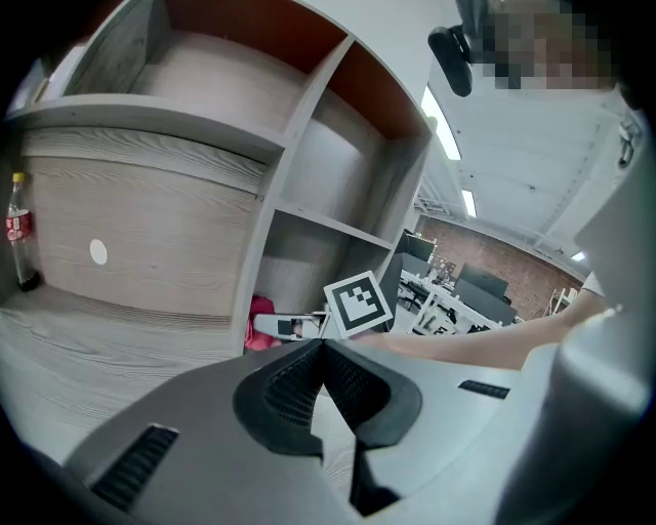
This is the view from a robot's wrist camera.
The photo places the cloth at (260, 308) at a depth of nine inches.
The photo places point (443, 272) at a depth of seventy-eight inches.
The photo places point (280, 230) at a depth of twelve inches.
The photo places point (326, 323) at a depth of seven inches.
